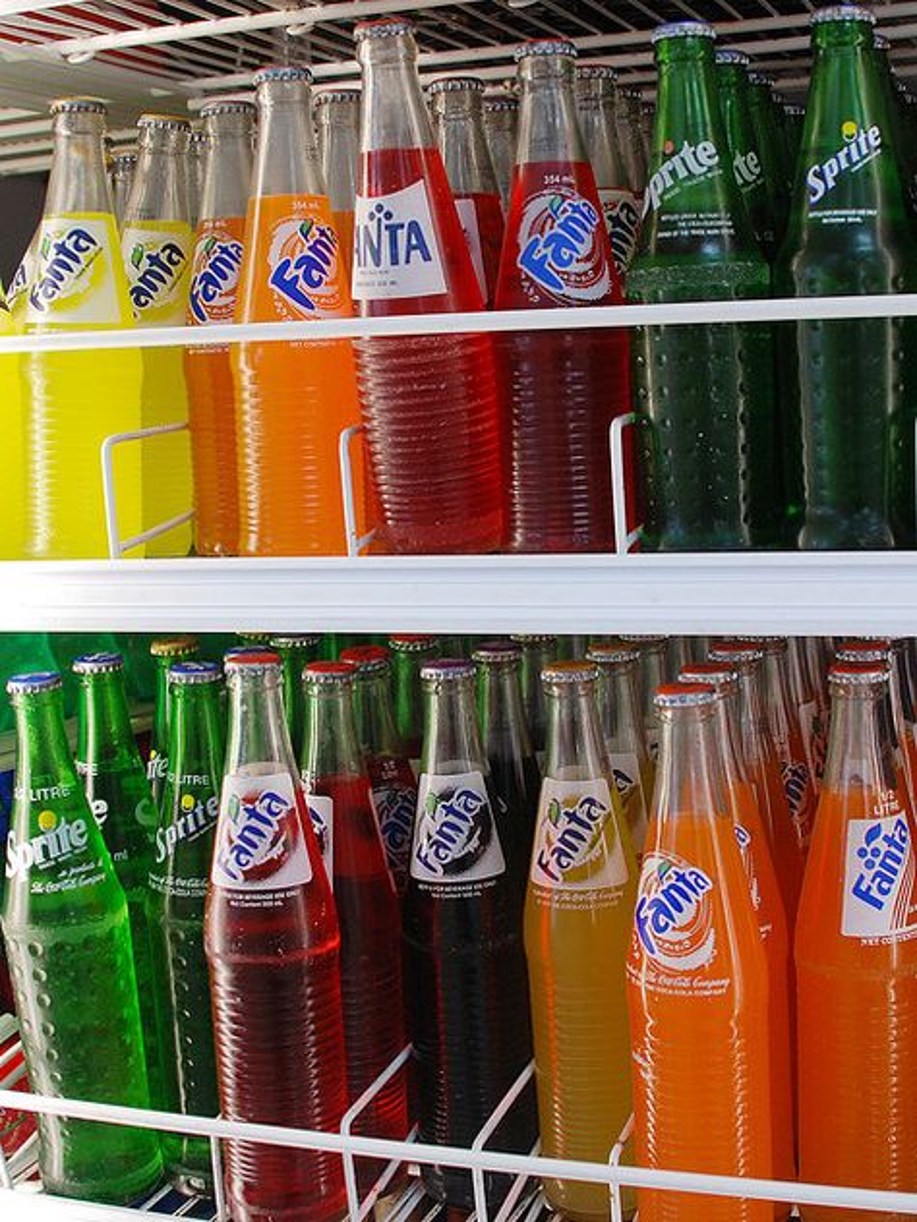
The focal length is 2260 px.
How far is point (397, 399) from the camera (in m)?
1.040
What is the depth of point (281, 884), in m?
1.079
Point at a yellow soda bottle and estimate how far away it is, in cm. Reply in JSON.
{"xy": [579, 944], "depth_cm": 108.3}
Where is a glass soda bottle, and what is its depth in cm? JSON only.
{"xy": [463, 942], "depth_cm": 111.1}
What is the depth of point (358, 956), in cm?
112.8
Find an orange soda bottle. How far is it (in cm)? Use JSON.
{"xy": [291, 370], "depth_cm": 107.3}
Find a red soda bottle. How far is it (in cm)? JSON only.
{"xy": [420, 277], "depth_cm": 103.0}
